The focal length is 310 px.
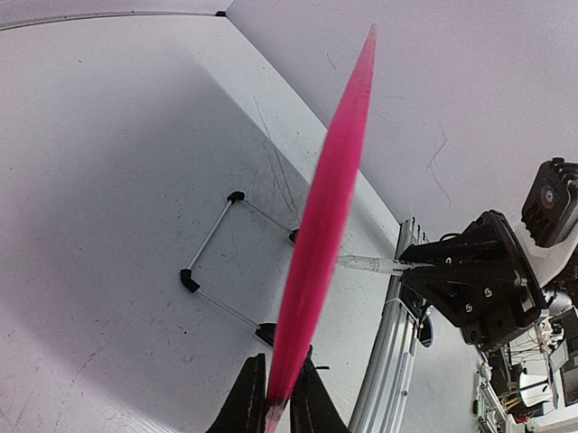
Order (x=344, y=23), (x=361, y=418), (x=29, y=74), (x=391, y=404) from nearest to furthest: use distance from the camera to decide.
(x=29, y=74)
(x=361, y=418)
(x=391, y=404)
(x=344, y=23)

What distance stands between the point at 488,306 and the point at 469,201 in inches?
23.53

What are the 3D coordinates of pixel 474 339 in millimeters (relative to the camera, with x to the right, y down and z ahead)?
(148, 99, 189)

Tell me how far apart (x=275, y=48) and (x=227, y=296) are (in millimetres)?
634

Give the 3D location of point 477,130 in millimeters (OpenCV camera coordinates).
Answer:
(450, -185, 592)

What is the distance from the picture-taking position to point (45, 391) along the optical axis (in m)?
0.16

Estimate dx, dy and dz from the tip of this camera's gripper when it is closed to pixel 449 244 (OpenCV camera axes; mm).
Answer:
(115, -28, 96)

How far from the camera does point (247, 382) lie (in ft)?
0.24

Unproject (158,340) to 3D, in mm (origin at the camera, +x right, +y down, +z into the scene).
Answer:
(-111, 118, 248)

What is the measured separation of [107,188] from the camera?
0.918 ft

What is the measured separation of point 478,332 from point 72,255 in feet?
1.11

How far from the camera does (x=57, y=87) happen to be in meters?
0.28

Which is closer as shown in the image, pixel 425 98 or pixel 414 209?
pixel 425 98

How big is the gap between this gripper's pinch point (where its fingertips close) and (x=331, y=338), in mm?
337

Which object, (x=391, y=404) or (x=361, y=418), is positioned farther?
(x=391, y=404)

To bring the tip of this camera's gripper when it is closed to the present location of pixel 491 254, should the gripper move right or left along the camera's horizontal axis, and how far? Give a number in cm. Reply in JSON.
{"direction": "right", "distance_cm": 15.6}

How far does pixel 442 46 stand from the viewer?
54.3 cm

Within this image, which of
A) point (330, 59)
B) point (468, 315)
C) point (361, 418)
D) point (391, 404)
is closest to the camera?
point (468, 315)

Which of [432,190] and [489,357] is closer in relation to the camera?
[432,190]

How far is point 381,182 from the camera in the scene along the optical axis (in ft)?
2.46

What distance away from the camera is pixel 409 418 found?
1.355ft

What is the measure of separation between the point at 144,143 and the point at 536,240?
393mm

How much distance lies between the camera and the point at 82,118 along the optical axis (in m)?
0.29

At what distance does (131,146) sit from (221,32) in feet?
1.44

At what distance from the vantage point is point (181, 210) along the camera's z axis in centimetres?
33.5

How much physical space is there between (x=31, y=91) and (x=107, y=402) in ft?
1.09

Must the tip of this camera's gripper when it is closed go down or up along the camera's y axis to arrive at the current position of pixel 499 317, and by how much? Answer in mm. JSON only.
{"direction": "down", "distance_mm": 27}
